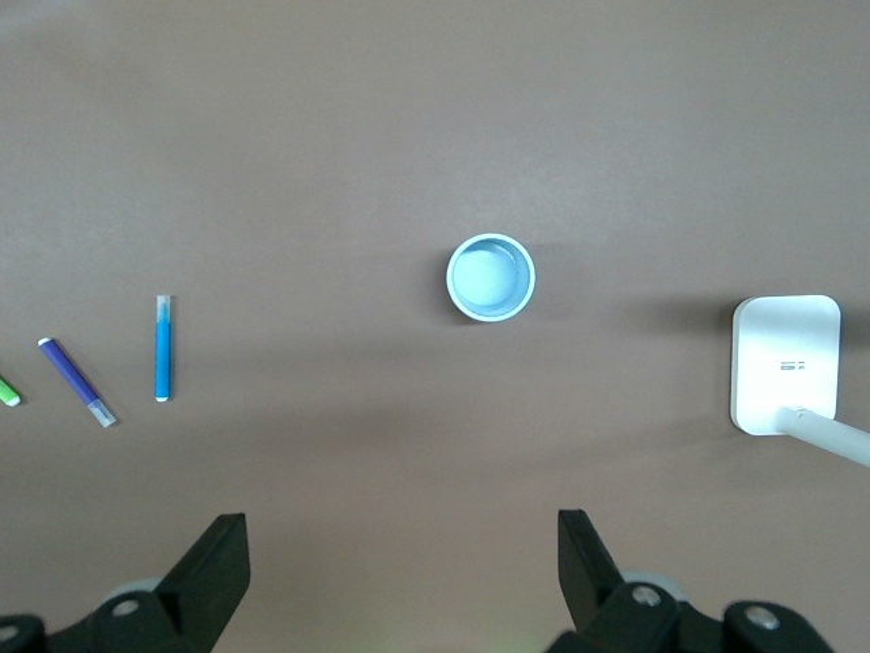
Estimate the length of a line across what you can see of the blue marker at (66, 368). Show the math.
Real size ≈ 13.2 cm
Endpoints: (43, 339), (111, 424)
Size in pixels = √((111 − 43)² + (424 − 339)²) = 109 px
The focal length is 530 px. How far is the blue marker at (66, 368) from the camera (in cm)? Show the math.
Distance from the camera = focal length × real size / size in pixels = 530 × 13.2 / 109 = 64.2 cm
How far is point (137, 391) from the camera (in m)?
0.658
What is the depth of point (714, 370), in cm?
64.5
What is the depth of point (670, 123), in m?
0.609
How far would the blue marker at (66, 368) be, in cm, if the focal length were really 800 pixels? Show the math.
Distance from the camera = focal length × real size / size in pixels = 800 × 13.2 / 109 = 96.9 cm
